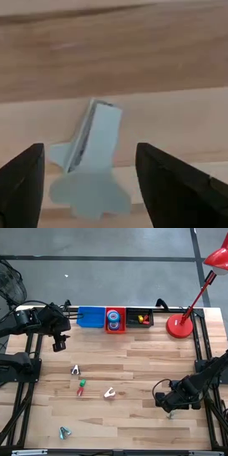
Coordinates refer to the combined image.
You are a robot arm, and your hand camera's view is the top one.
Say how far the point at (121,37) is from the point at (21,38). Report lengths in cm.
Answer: 5.0 cm
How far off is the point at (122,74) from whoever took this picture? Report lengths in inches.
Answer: 5.8 in
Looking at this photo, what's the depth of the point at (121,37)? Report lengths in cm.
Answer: 13.4 cm
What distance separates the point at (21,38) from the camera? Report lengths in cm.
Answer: 12.6 cm
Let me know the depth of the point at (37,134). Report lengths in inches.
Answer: 6.3 in
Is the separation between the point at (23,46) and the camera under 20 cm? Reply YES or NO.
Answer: YES
